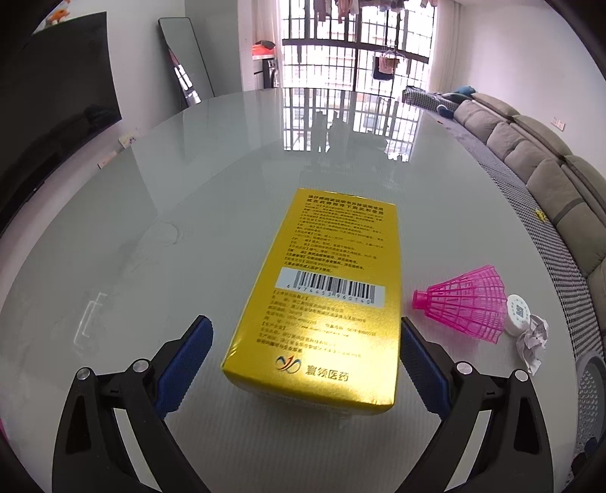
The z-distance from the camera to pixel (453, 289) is 0.144 metres.
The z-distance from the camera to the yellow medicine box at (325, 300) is 0.101 metres.
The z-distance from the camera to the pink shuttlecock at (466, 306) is 0.136 metres.
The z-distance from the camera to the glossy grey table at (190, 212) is 0.242 metres.
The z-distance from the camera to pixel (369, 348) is 0.086 metres.
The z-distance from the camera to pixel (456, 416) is 0.043 metres.
